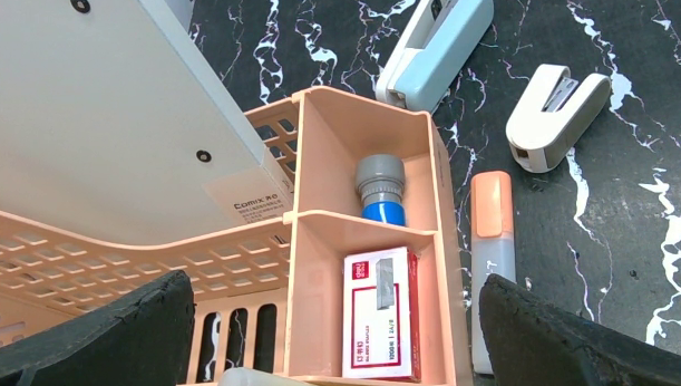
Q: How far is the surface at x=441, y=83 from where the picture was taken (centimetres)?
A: 34.1 cm.
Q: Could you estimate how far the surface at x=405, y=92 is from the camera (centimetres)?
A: Roughly 33.1 cm.
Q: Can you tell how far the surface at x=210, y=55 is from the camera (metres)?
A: Estimated at 0.519 m.
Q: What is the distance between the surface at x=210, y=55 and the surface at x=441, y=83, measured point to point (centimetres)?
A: Best guess: 28.3 cm.
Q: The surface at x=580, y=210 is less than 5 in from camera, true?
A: No.
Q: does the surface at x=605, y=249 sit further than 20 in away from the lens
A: No.
